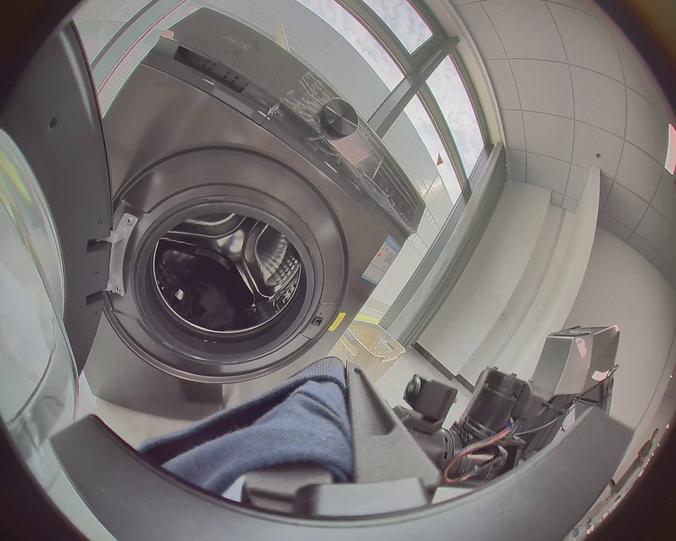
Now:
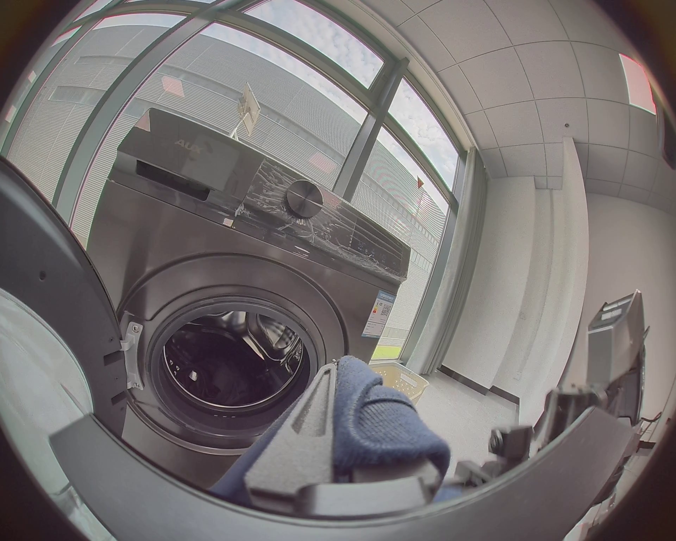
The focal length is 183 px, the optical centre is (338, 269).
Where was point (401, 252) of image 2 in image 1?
[416, 204]
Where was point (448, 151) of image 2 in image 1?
[473, 142]
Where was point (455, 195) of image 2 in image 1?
[470, 183]
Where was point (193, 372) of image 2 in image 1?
[180, 291]
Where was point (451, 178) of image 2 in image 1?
[470, 168]
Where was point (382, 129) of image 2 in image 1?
[415, 98]
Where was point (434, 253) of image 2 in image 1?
[435, 234]
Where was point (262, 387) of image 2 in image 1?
[248, 317]
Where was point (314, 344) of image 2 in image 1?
[315, 271]
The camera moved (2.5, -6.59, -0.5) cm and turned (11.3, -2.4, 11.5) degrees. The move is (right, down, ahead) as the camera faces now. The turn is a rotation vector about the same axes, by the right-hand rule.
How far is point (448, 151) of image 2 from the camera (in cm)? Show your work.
In image 1: (473, 142)
Lens distortion: too large to triangulate
Estimated depth ≈ 180.4 cm
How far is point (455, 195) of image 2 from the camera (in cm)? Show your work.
In image 1: (470, 183)
Lens distortion: too large to triangulate
Estimated depth ≈ 192.6 cm
